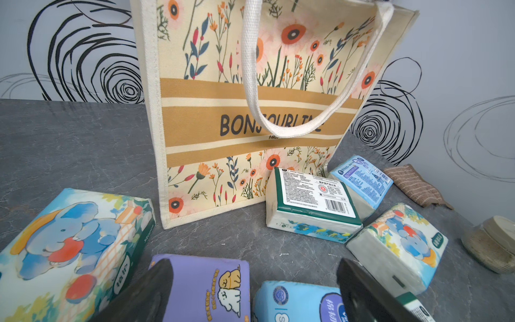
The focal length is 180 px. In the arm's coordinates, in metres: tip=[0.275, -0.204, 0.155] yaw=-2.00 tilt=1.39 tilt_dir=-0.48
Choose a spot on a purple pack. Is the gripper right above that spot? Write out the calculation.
Purple pack: pixel (210, 294)
Going straight down, the gripper lands at: (225, 319)
Offset right in the picture ≈ -0.016 m
Offset up in the picture ≈ 0.015 m
Picture right, in the arm's axes = (cos(yaw), sin(yaw)) = (cos(-2.00), sin(-2.00)) = (-0.416, -0.909)
Picture up, in the arm's axes = (-sin(yaw), cos(yaw)) = (0.909, -0.416)
Move = offset right × picture right + offset up × picture up = -0.016 × (-0.416, -0.909) + 0.015 × (0.909, -0.416) = (0.020, 0.008) m
Goal = tip + move = (0.275, -0.204) + (0.020, 0.008) = (0.295, -0.196) m
Length of the move = √(0.020² + 0.008²) = 0.022 m
Lined up (within 0.02 m)? 0.022 ≥ 0.02, so no
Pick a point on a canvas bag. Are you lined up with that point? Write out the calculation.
Canvas bag: pixel (326, 44)
Going straight down, the gripper lands at: (225, 319)
Offset right in the picture ≈ 0.078 m
Offset up in the picture ≈ 0.249 m
Picture right, in the arm's axes = (cos(yaw), sin(yaw)) = (cos(-2.00), sin(-2.00)) = (-0.416, -0.909)
Picture up, in the arm's axes = (-sin(yaw), cos(yaw)) = (0.909, -0.416)
Move = offset right × picture right + offset up × picture up = 0.078 × (-0.416, -0.909) + 0.249 × (0.909, -0.416) = (0.194, -0.174) m
Goal = tip + move = (0.275, -0.204) + (0.194, -0.174) = (0.469, -0.378) m
Length of the move = √(0.194² + (-0.174)²) = 0.261 m
Lined up (within 0.02 m)? 0.261 ≥ 0.02, so no
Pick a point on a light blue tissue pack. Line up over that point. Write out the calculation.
Light blue tissue pack: pixel (356, 172)
Going straight down, the gripper lands at: (225, 319)
Offset right in the picture ≈ 0.243 m
Offset up in the picture ≈ 0.239 m
Picture right, in the arm's axes = (cos(yaw), sin(yaw)) = (cos(-2.00), sin(-2.00)) = (-0.416, -0.909)
Picture up, in the arm's axes = (-sin(yaw), cos(yaw)) = (0.909, -0.416)
Move = offset right × picture right + offset up × picture up = 0.243 × (-0.416, -0.909) + 0.239 × (0.909, -0.416) = (0.116, -0.320) m
Goal = tip + move = (0.275, -0.204) + (0.116, -0.320) = (0.391, -0.524) m
Length of the move = √(0.116² + (-0.320)²) = 0.340 m
Lined up to begin with (within 0.02 m)? 0.340 ≥ 0.02, so no
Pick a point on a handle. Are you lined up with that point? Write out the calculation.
Handle: pixel (247, 40)
Going straight down, the gripper lands at: (225, 319)
Offset right in the picture ≈ -0.028 m (measured parallel to the ground, though from here the point appears right of the landing spot)
Offset up in the picture ≈ 0.150 m
Picture right, in the arm's axes = (cos(yaw), sin(yaw)) = (cos(-2.00), sin(-2.00)) = (-0.416, -0.909)
Picture up, in the arm's axes = (-sin(yaw), cos(yaw)) = (0.909, -0.416)
Move = offset right × picture right + offset up × picture up = -0.028 × (-0.416, -0.909) + 0.150 × (0.909, -0.416) = (0.148, -0.037) m
Goal = tip + move = (0.275, -0.204) + (0.148, -0.037) = (0.423, -0.241) m
Length of the move = √(0.148² + (-0.037)²) = 0.153 m
Lined up (within 0.02 m)? 0.153 ≥ 0.02, so no
